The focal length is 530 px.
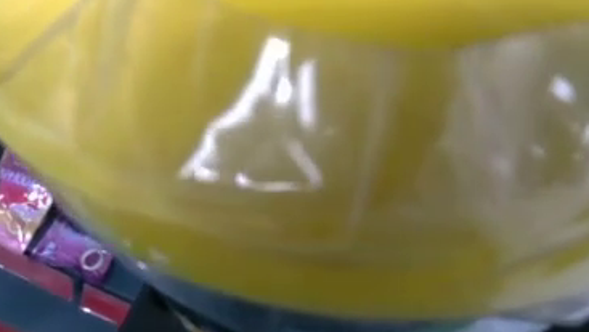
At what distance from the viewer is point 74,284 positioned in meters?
0.74

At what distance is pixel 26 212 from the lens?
768mm

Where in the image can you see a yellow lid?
(313, 61)

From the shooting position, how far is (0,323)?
41.98 inches

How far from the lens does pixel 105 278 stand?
73.4 centimetres

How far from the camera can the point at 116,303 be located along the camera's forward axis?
724 millimetres

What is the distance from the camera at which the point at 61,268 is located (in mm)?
735

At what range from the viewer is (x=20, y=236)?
0.76 m
